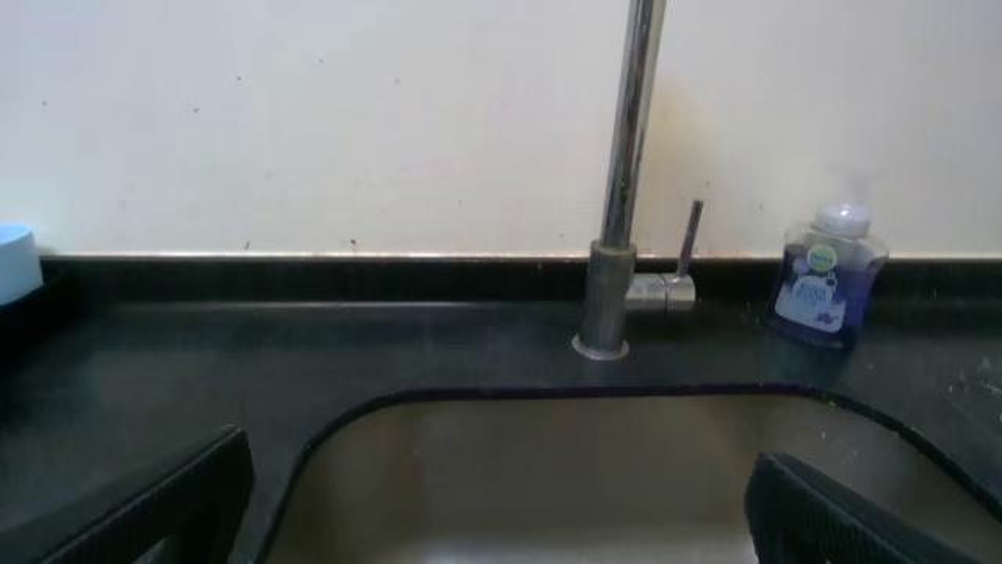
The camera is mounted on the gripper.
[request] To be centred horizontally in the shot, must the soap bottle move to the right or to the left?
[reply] Left
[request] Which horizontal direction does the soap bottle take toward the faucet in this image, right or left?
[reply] Left
